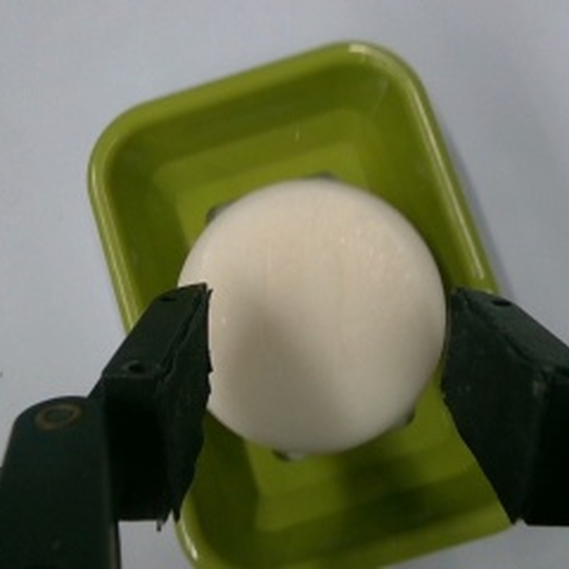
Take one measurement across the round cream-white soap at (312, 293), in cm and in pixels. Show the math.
Physical size: about 6.3 cm
Endpoints: (287, 181), (348, 449)
Size in pixels = sqrt((348 - 287)^2 + (449 - 181)^2) = 275 px
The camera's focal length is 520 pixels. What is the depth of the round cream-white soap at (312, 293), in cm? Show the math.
Depth = focal length * physical size / size in pixels = 520 * 6.3 / 275 = 11.9 cm
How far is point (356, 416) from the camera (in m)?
0.114
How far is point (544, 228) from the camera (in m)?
0.163
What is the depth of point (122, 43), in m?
0.180
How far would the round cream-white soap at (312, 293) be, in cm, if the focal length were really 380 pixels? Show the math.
Depth = focal length * physical size / size in pixels = 380 * 6.3 / 275 = 8.7 cm
